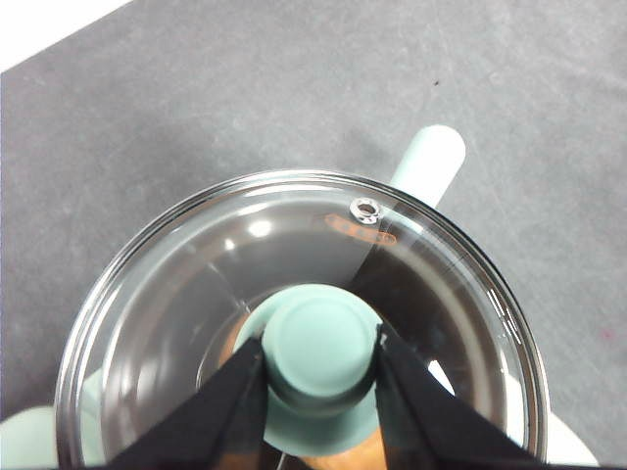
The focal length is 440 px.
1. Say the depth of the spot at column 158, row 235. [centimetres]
16.7
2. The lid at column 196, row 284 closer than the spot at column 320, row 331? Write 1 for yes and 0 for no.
0
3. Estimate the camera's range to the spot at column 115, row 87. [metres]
0.407
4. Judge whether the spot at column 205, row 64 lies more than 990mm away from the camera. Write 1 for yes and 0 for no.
0
